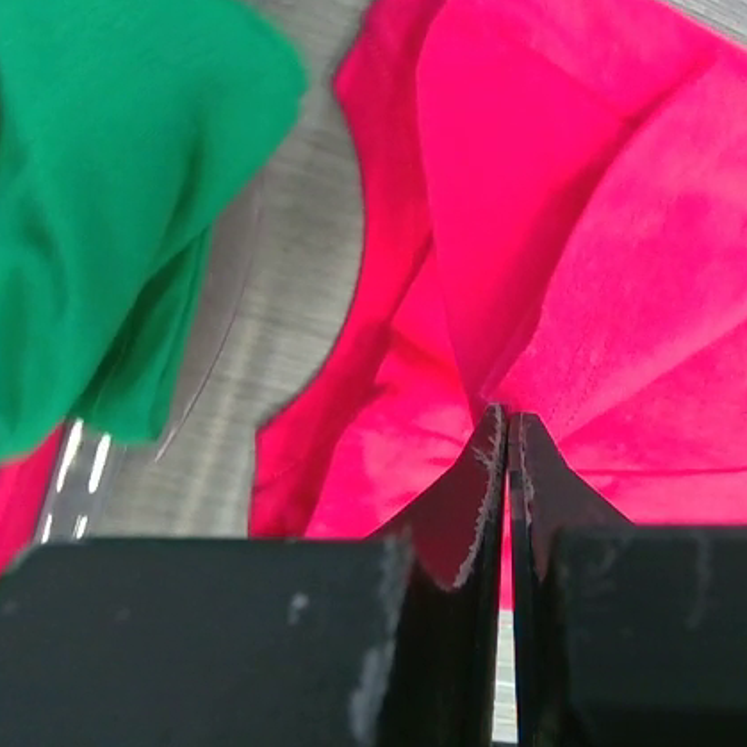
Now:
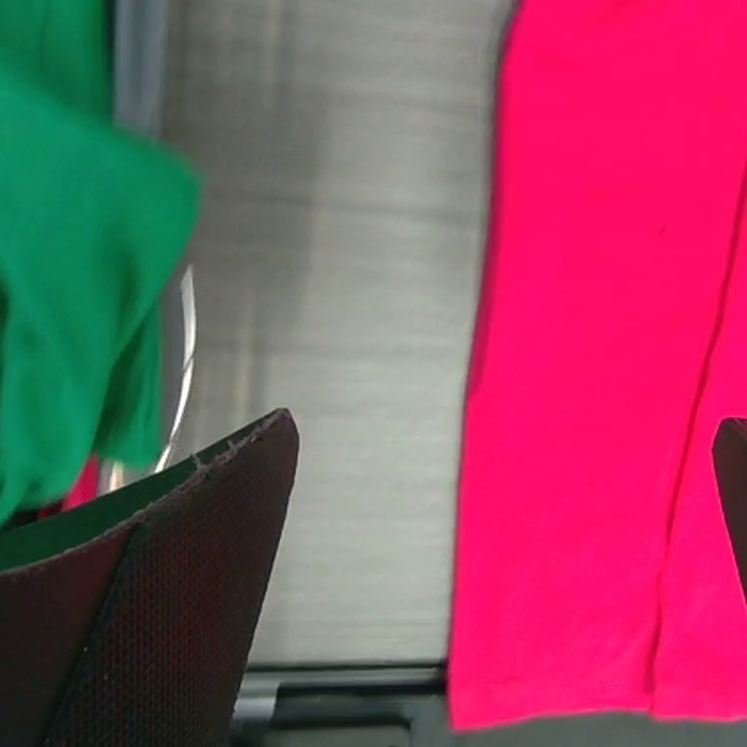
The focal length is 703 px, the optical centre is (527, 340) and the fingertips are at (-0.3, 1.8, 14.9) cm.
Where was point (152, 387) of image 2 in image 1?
[179, 335]
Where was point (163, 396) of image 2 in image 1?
[188, 353]
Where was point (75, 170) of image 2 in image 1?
[154, 13]
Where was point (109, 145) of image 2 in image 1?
out of view
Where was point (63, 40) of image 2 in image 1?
out of view
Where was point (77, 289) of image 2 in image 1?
[121, 176]
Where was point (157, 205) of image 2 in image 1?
[253, 89]
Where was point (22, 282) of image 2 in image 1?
[43, 148]
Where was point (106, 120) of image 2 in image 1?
out of view
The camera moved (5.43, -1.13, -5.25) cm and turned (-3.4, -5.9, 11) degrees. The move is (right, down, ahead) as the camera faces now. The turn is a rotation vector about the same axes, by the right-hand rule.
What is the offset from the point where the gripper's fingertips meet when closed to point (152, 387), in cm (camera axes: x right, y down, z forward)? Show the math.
In image 1: (179, 335)
Lens distortion: small
With the camera's turn undone = (179, 335) rotated by (3.4, 5.9, -11) degrees = (266, 351)
Shift in x = 266 - 152 = 114 px
Pixels from centre = 266 - 527 = -261 px
Depth = (focal length * move right - pixels from centre * move ahead) / shift = (703 * 5.43 - (-261) * (-5.25)) / 114 = (3817.29 - 1370.25) / 114 = 2447.04 / 114 = 21.5 cm
Right of the camera = (x - centre x) * depth / focal length = (152 - 527) * 21.5 / 703 = -11.5 cm
Down from the camera = (y - centre y) * depth / focal length = (387 - 340) * 21.5 / 703 = 1.4 cm
Offset = (right, down, depth) - fingertips = (-11.5, 1.4, 21.5) - (-0.3, 1.8, 14.9) = (-11.2, -0.4, 6.6) cm
Between the fingers? no
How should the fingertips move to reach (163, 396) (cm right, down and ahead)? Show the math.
In image 1: (188, 353)
Lens distortion: small
With the camera's turn undone = (188, 353) rotated by (3.4, 5.9, -11) degrees = (278, 367)
Shift in x = 278 - 163 = 115 px
Pixels from centre = 278 - 527 = -249 px
Depth = (focal length * move right - pixels from centre * move ahead) / shift = (703 * 5.43 - (-249) * (-5.25)) / 115 = (3817.29 - 1307.25) / 115 = 2510.04 / 115 = 21.8 cm
Right of the camera = (x - centre x) * depth / focal length = (163 - 527) * 21.8 / 703 = -11.3 cm
Down from the camera = (y - centre y) * depth / focal length = (396 - 340) * 21.8 / 703 = 1.7 cm
Offset = (right, down, depth) - fingertips = (-11.3, 1.7, 21.8) - (-0.3, 1.8, 14.9) = (-11.0, -0.1, 6.9) cm
Between the fingers? no
